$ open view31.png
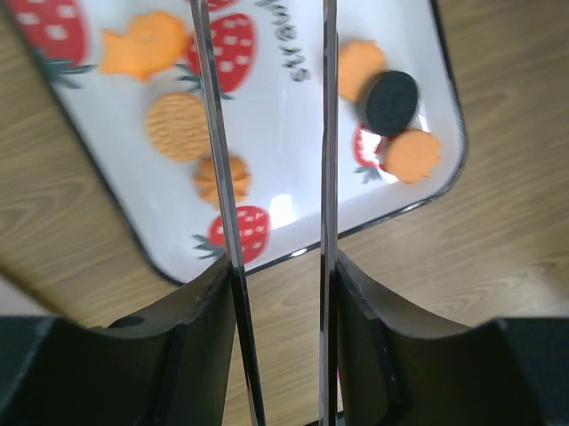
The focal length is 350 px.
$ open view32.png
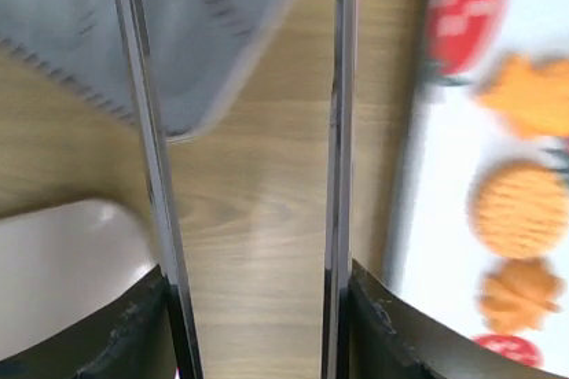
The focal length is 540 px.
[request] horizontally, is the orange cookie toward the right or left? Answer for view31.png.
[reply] left
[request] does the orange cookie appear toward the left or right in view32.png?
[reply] right
